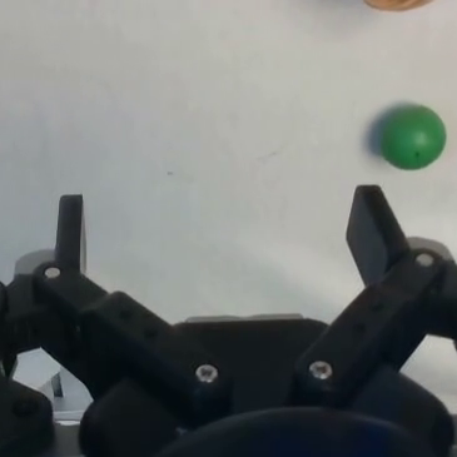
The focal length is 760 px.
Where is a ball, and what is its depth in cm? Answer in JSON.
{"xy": [412, 137], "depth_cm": 51.1}
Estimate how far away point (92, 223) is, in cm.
59.5
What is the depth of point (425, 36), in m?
0.50
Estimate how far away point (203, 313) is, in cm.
66.0
